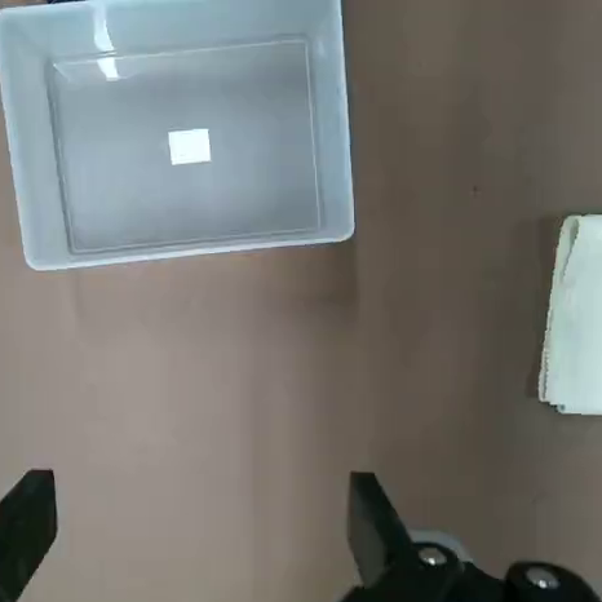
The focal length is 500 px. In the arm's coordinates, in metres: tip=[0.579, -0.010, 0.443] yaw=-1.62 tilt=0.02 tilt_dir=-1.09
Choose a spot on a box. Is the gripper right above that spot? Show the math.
Box: at (177, 252)
Where the gripper would land: (224, 316)
Error right in the picture ≈ -0.045 m
Error up in the picture ≈ 0.075 m
Picture right, in the arm's axes = (cos(yaw), sin(yaw)) = (cos(-1.62), sin(-1.62)) = (-0.049, -0.999)
Picture up, in the arm's axes = (-sin(yaw), cos(yaw)) = (0.999, -0.049)
Move = error right × picture right + error up × picture up = -0.045 × (-0.049, -0.999) + 0.075 × (0.999, -0.049) = (0.077, 0.041) m
Goal = tip + move = (0.579, -0.010) + (0.077, 0.041) = (0.656, 0.031) m
Length of the move = √(0.077² + 0.041²) = 0.087 m
Lined up (within 0.02 m)? 0.087 ≥ 0.02, so no
